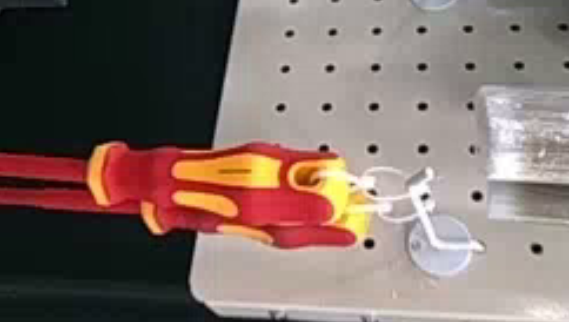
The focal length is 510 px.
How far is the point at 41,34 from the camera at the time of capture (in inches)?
16.50

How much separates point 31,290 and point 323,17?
0.831ft

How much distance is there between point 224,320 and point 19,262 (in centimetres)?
13.7

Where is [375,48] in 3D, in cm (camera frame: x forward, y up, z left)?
(33.0, 7.2, -5.9)

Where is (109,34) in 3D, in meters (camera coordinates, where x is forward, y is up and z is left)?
(0.408, 0.097, 0.134)

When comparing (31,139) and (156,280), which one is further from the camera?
(31,139)

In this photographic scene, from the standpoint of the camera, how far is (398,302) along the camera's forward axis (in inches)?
10.06

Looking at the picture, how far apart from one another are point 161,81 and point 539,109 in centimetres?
27.1

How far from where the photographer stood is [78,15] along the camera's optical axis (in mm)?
422

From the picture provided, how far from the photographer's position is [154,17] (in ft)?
1.334

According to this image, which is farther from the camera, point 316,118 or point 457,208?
point 316,118

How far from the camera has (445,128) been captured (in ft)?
0.965

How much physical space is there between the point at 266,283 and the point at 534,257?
0.141 meters

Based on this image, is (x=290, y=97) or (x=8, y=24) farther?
(x=8, y=24)

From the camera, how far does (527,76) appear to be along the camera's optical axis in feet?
0.983

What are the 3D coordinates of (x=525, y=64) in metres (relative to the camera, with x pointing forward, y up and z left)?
(0.303, 0.058, -0.146)

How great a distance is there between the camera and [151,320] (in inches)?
12.03

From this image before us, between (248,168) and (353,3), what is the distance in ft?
0.678

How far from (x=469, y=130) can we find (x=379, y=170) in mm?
57

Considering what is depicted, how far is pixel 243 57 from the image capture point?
0.346m

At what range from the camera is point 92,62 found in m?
0.399

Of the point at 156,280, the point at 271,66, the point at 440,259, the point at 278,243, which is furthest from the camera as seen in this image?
the point at 271,66

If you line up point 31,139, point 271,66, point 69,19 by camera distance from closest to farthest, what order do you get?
point 271,66, point 31,139, point 69,19
